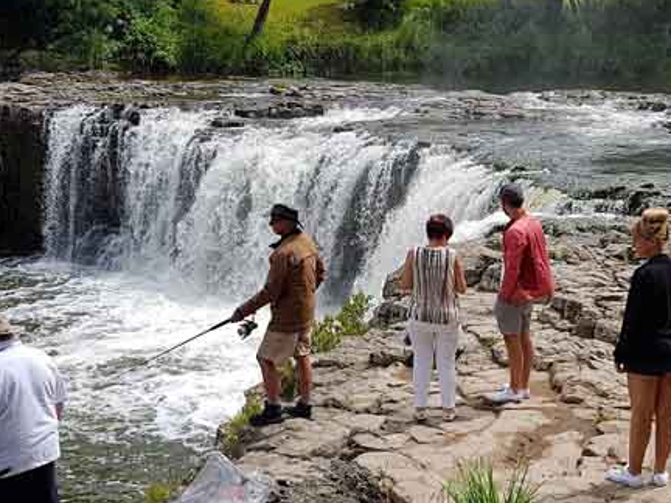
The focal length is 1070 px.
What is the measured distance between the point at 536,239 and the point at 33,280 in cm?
1381

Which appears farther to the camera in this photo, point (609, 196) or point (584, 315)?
point (609, 196)

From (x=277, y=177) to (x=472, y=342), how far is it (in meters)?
9.60

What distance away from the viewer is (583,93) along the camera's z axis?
29.1 m

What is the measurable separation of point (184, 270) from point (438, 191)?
5485 mm

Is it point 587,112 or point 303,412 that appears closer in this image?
point 303,412

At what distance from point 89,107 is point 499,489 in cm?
1790

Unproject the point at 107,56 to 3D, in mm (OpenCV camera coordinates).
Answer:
(-7598, -6508, 35730)

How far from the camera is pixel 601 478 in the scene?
283 inches

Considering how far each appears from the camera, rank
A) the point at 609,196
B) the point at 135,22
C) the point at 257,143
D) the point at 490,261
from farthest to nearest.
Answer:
the point at 135,22 > the point at 257,143 > the point at 609,196 > the point at 490,261

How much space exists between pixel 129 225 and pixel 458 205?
773cm

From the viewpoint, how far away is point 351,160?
1870 centimetres

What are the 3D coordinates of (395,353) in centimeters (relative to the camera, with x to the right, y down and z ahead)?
(57, 97, 1021)

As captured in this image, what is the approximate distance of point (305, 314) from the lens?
8.34 m

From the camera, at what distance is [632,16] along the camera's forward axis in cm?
4355

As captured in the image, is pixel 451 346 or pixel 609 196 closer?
pixel 451 346

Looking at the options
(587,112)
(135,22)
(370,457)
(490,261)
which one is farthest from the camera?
(135,22)

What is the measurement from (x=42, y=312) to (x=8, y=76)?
17462 millimetres

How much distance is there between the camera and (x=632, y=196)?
614 inches

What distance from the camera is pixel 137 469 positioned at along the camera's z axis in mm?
11147

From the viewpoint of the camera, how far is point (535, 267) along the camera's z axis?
26.9 ft

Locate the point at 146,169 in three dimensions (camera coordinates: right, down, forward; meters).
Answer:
(-3.79, -1.64, 21.46)

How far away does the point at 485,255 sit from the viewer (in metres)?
12.6
